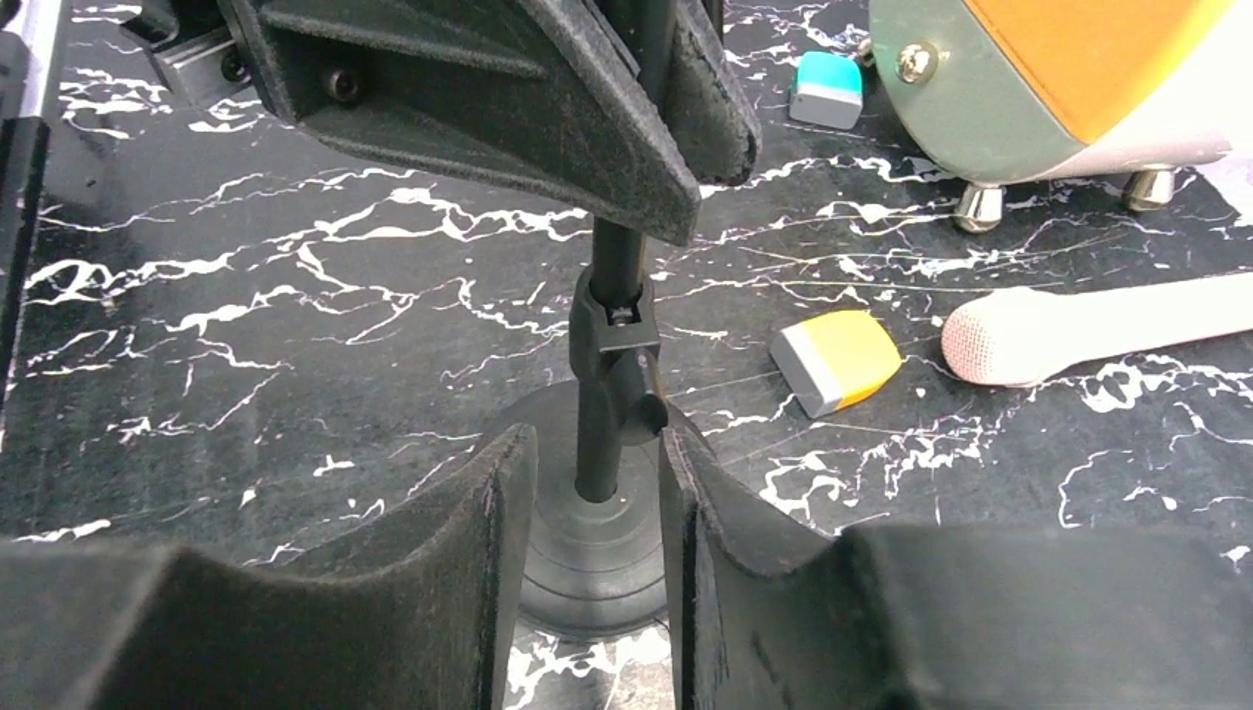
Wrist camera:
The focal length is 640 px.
- If the arm picks up the cream mic and sets it down on the teal block seen at x=825, y=86, is its sideways motion in the image leftward?
= yes
- An arrow in the image starts at the yellow-and-grey block seen at x=837, y=360 and ends at the cream mic. Ignoring vertical movement, which way does it point, left or right?
= right
